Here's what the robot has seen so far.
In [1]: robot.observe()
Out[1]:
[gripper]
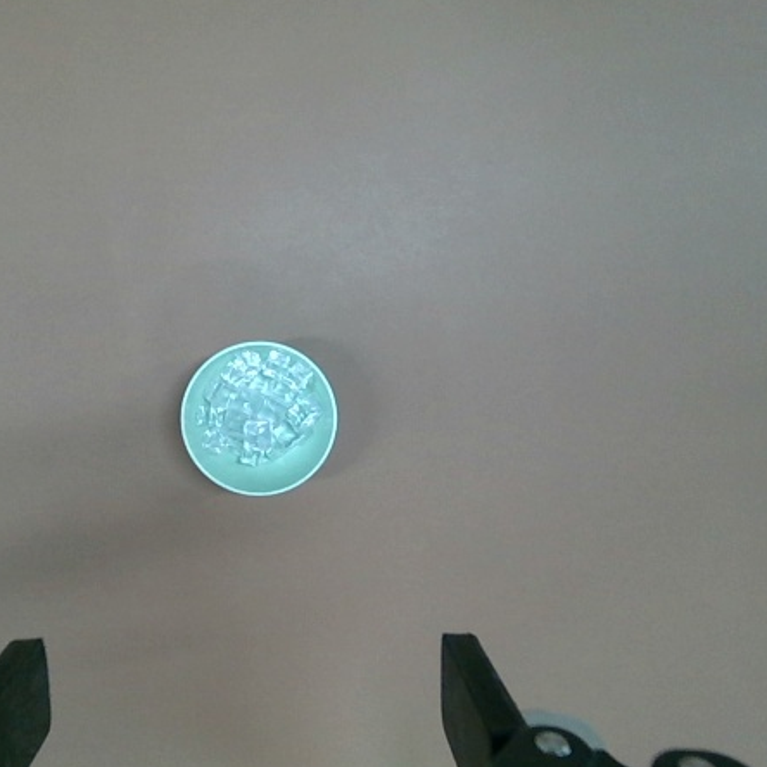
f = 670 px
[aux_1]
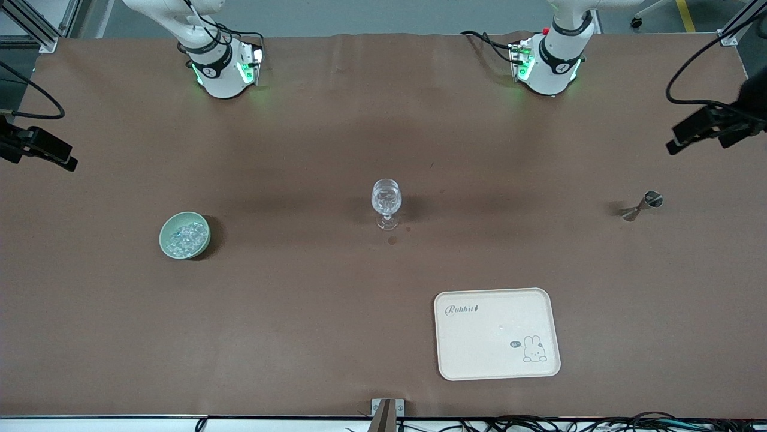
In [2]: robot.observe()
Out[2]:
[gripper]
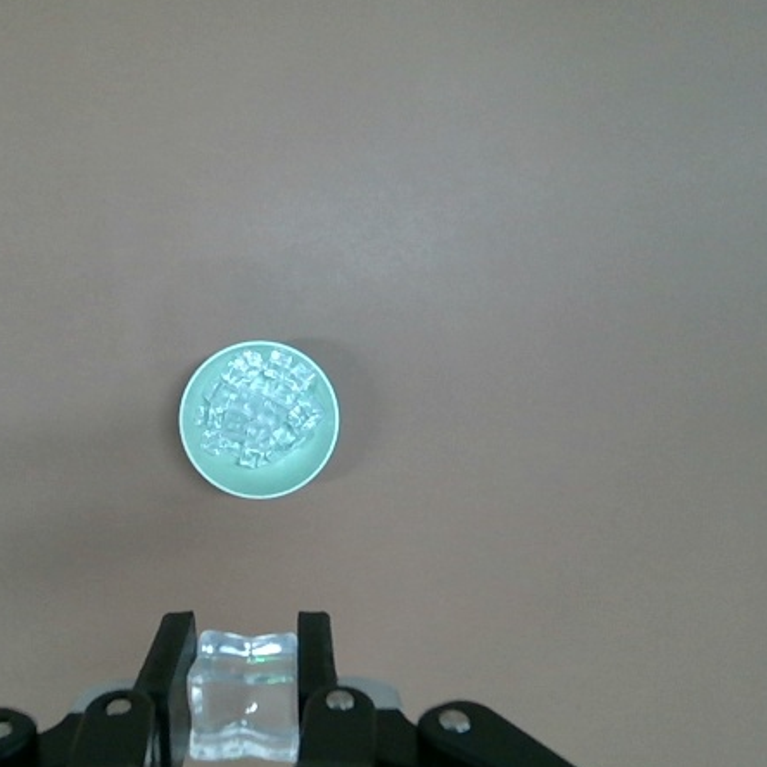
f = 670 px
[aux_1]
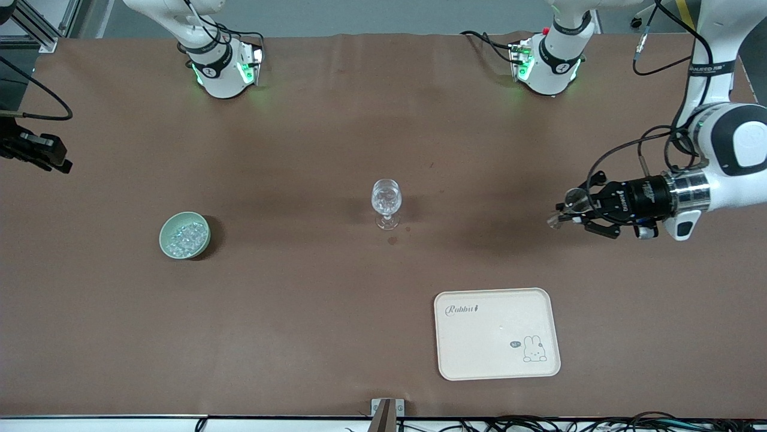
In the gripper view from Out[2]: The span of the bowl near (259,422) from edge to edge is 0.137 m.
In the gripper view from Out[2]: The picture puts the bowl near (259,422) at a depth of 0.587 m.
